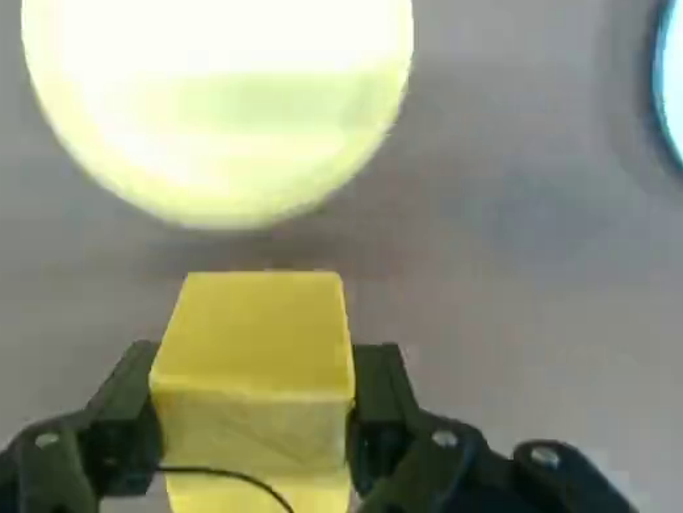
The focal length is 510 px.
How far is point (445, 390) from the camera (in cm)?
32.7
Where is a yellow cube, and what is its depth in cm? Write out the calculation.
Position in the image: (233, 404)
Endpoints: (153, 392), (353, 392)
Size in the image = 353 − 153 = 200 px
Physical size ≈ 4.4 cm
Depth = focal length × physical size ÷ size in the image = 510 × 4.4 ÷ 200 = 11.2 cm
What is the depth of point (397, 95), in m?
0.256
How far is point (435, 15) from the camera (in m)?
0.262
